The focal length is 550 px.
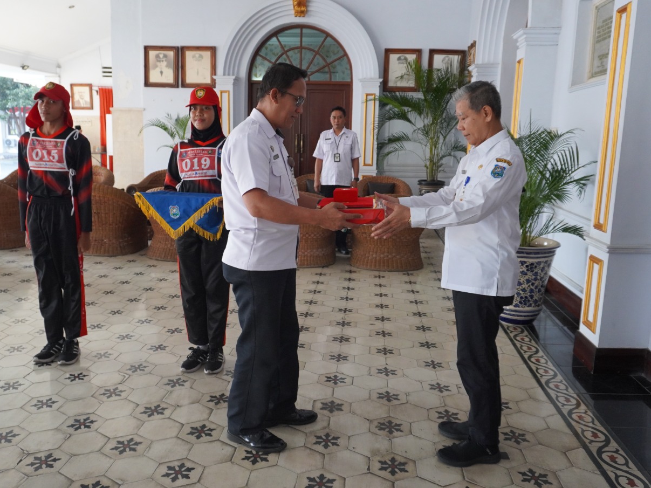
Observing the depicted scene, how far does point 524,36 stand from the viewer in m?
5.12

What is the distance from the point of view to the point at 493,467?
7.41 feet

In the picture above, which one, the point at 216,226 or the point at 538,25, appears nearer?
the point at 216,226

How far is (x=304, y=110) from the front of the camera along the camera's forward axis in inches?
345

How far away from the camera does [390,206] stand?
2.28 meters

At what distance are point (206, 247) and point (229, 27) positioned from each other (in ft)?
21.9

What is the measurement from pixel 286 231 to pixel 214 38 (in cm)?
739

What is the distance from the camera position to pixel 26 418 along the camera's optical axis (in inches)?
99.3

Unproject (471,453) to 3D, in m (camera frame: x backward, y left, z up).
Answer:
(-2.25, -0.59, -0.85)

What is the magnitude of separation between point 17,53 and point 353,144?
10.6m

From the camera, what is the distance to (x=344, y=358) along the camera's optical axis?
334 centimetres

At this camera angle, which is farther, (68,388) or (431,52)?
(431,52)

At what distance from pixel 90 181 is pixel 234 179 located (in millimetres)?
1361

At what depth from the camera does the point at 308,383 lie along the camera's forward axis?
9.78 ft

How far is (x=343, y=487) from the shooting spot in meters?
2.09

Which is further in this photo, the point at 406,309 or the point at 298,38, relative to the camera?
the point at 298,38

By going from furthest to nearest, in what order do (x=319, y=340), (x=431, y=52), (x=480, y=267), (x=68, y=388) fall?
(x=431, y=52) > (x=319, y=340) > (x=68, y=388) > (x=480, y=267)

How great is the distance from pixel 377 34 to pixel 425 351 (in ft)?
20.6

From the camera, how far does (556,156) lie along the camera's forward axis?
4768 mm

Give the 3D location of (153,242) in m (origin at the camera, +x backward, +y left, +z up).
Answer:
(-5.84, 1.83, 0.02)

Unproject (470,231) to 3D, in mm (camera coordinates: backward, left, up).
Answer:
(-2174, -565, 50)

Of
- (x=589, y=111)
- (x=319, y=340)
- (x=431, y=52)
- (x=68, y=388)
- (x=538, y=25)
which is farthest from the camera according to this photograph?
(x=431, y=52)

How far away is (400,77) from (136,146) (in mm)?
4480
